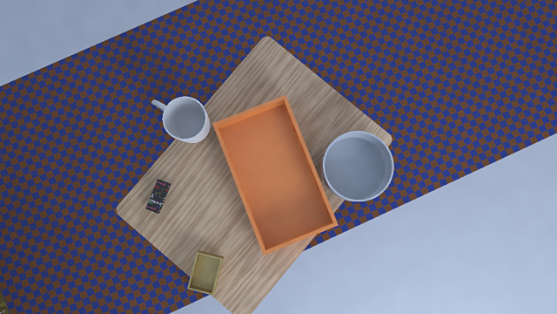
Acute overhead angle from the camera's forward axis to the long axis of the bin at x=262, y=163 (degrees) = 23
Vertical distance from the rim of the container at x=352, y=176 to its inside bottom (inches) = 2.3
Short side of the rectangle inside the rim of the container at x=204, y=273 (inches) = 1.8
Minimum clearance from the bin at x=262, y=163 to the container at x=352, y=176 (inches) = 0.4
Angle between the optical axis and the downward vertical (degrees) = 6
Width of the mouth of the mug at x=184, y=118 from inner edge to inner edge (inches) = 3.1
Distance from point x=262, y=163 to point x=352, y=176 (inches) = 7.2
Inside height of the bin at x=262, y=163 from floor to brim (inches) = 1.7
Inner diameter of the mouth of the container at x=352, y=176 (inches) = 5.1
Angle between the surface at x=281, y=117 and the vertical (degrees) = 89
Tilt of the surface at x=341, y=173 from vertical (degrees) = 90
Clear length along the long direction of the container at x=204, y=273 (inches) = 2.6
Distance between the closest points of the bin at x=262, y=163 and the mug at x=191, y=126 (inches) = 0.3
